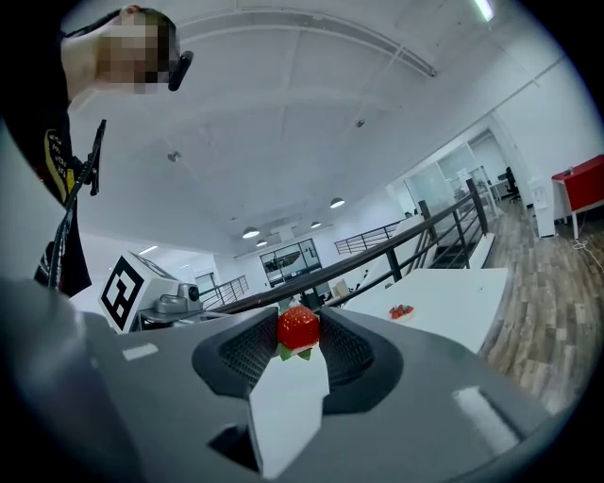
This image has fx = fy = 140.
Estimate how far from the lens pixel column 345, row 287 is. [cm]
788.9cm

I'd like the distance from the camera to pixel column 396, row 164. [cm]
323.6cm

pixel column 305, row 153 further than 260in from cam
no

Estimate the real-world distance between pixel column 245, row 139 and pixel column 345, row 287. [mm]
8213mm

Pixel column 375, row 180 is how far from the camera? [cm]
419.6cm

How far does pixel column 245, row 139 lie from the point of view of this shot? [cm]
242.7cm

